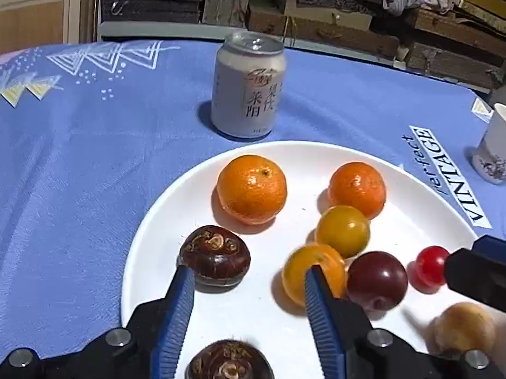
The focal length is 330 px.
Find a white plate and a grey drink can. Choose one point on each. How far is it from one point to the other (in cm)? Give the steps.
White plate: at (404, 183), depth ≈ 26.2 cm
Grey drink can: at (247, 87), depth ≈ 27.9 cm
Gap in the image plane ≈ 15.7 cm
Depth gap = 27.9 − 26.2 = 1.7 cm
Straight-line distance = √(gap in the image plane² + depth gap²) = √(15.7² + 1.7²) = 15.8 cm
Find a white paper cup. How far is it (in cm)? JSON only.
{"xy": [503, 144], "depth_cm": 31.2}
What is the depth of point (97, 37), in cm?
104.6
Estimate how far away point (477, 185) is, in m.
0.33
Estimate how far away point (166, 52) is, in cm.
41.5
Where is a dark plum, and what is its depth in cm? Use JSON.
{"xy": [376, 280], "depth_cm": 17.8}
